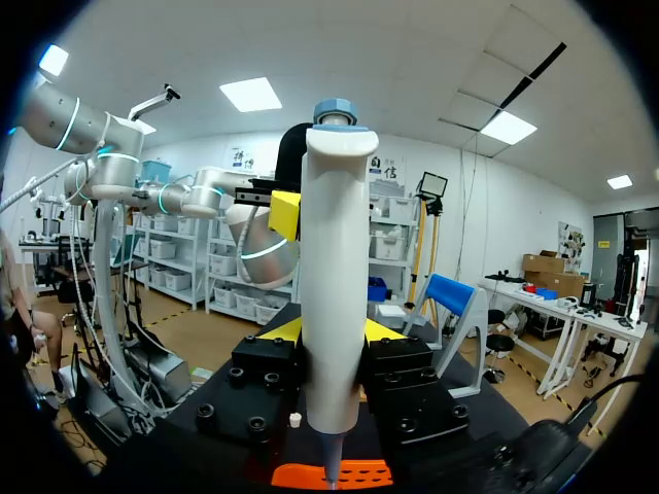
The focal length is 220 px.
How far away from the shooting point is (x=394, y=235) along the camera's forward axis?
2.003m

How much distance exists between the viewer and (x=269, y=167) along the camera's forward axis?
9.285 ft

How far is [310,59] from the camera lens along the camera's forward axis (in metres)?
1.407

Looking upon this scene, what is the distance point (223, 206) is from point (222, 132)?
1492 mm

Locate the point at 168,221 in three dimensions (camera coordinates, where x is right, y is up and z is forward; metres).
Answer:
(-2.448, 0.277, 2.522)

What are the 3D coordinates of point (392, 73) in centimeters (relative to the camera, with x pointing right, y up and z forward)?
(53.1, 151.0, 148.5)

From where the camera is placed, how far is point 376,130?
263.7 cm

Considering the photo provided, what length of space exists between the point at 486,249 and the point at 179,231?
4252 mm

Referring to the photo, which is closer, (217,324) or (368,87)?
(368,87)

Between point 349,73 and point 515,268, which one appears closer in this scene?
point 349,73

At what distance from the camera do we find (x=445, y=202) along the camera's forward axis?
2.616 m

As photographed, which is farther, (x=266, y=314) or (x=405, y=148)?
(x=405, y=148)

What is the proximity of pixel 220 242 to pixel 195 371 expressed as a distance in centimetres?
153.0

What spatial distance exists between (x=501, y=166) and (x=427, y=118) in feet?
5.412

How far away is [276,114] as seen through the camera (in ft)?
7.949

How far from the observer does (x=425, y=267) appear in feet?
8.474

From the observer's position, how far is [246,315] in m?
2.263
